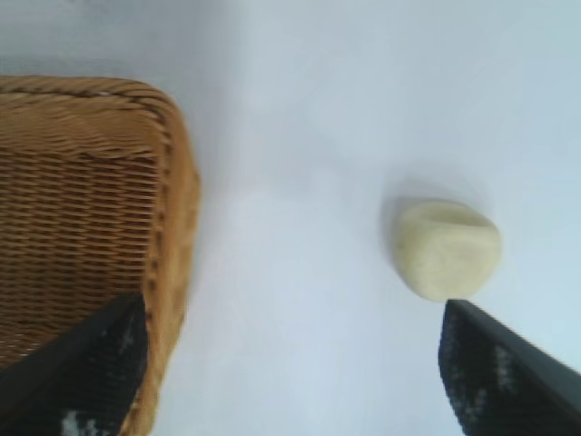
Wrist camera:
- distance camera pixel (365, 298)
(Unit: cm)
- That's 28.9 centimeters.
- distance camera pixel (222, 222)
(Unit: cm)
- That's 29.8 centimeters.
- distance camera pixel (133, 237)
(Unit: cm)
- That's 29.0 centimeters.
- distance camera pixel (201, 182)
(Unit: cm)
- That's 29.8 centimeters.
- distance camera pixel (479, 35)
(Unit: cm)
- That's 27.3 centimeters.
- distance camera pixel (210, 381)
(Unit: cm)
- That's 30.5 centimeters.
